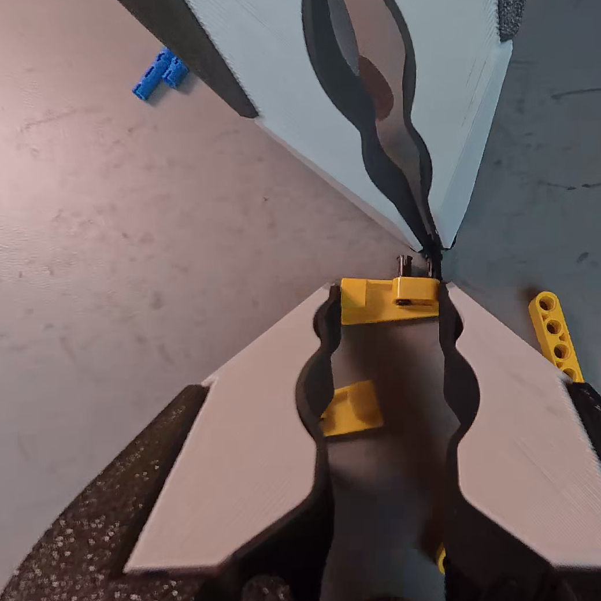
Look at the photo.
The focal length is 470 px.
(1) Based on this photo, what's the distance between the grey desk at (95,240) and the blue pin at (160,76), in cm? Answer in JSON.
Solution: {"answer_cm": 6.4}
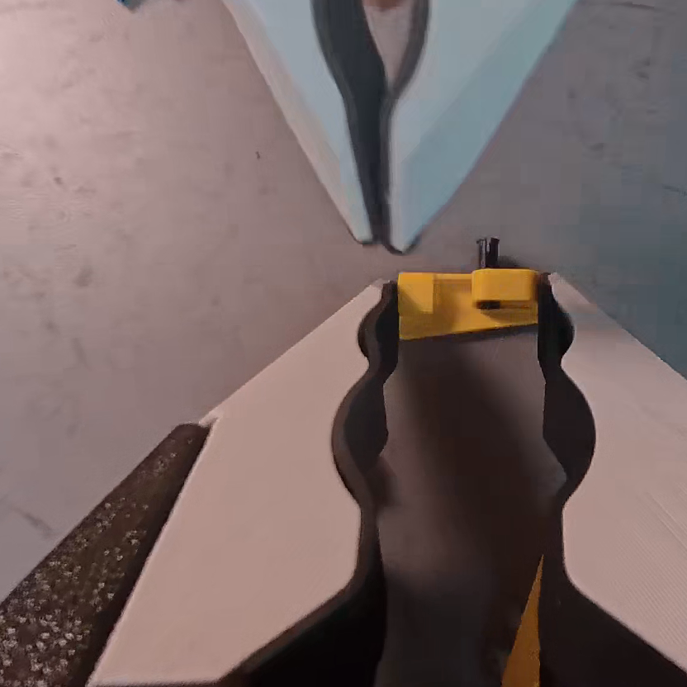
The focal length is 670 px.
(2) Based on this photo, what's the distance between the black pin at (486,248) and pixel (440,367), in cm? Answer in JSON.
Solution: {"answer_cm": 3.0}
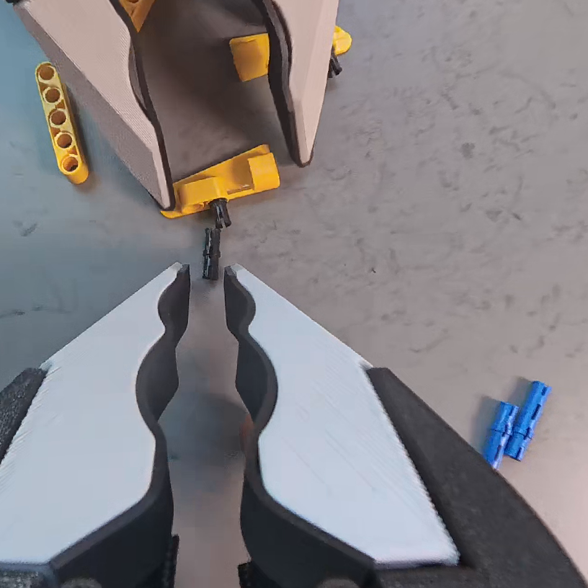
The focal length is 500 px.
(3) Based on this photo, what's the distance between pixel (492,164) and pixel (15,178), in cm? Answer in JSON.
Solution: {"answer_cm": 15.5}
